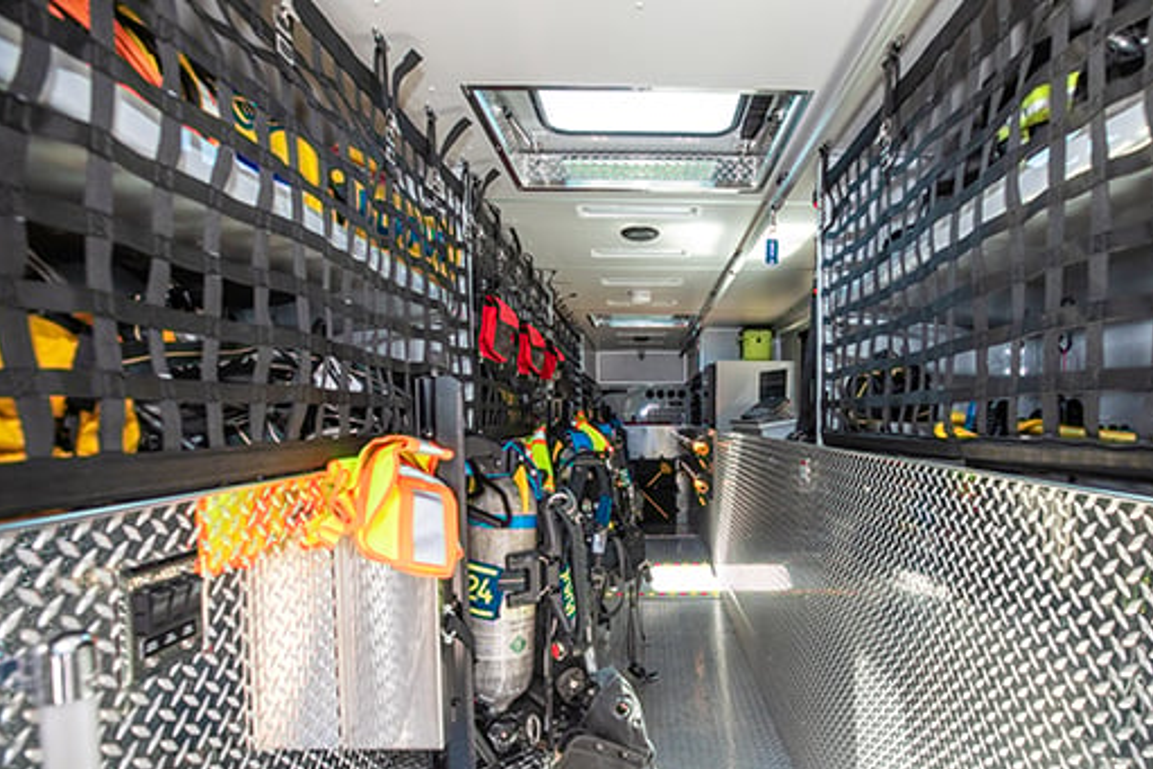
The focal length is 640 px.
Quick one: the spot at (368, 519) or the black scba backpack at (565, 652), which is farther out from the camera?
the black scba backpack at (565, 652)
